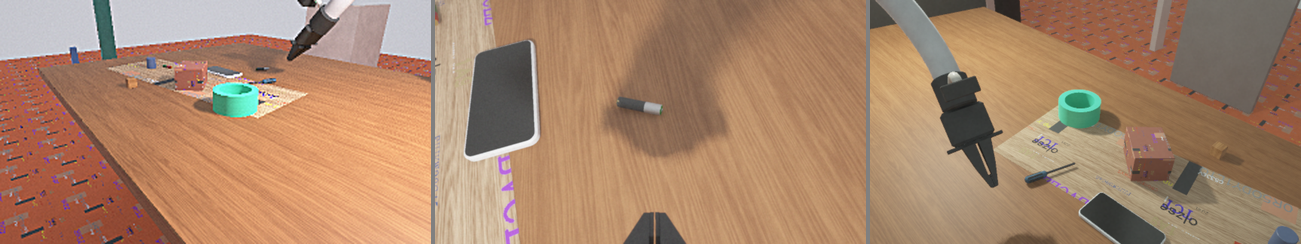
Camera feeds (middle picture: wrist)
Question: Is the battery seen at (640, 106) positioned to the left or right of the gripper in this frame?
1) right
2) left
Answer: 2

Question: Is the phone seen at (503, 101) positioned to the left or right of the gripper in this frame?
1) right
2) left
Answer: 2

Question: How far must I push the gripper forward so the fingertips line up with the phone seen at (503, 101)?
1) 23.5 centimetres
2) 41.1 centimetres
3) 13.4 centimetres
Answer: 3

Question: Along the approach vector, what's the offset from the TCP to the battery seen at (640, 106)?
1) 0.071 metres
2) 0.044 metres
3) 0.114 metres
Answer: 3

